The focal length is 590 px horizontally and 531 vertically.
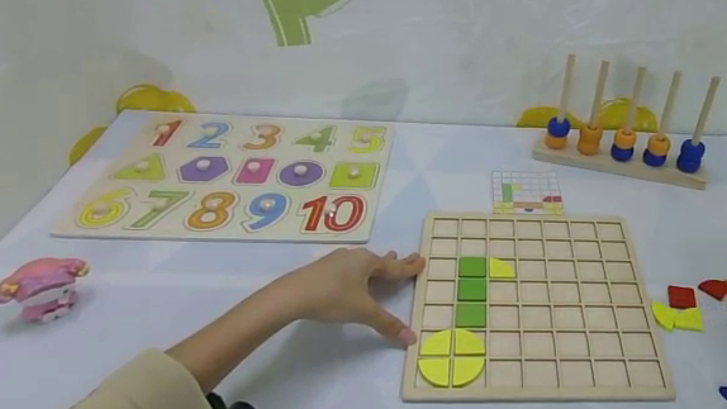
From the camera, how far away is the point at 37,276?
22.81 inches

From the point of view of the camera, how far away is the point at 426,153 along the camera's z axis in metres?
0.742

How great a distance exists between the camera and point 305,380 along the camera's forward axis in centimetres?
53.3

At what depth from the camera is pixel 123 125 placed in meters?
0.816

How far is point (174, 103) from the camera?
84.8 centimetres

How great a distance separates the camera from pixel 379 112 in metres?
0.817

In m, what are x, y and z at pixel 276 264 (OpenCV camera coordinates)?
(-0.077, 0.061, 0.640)

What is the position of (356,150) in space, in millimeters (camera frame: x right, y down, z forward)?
(-8, -73, 752)

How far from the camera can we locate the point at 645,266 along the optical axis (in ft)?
1.875

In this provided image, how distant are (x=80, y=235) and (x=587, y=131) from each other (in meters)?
0.542

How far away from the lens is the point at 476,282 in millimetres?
581

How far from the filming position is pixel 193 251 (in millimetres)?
656

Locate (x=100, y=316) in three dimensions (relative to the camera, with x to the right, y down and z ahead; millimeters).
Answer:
(-213, 99, 616)

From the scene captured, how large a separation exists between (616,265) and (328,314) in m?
0.284

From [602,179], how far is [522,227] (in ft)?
0.444
